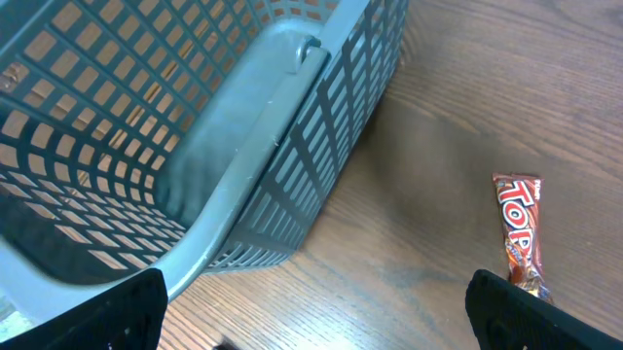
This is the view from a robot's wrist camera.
Is the candy bar at (x=519, y=233) to your left, gripper-wise? True or false?
Answer:
false
How far must the end effector move forward until its tips are level with the candy bar at (x=519, y=233)? I need it in centimetres. Number only.
Answer:
20.3
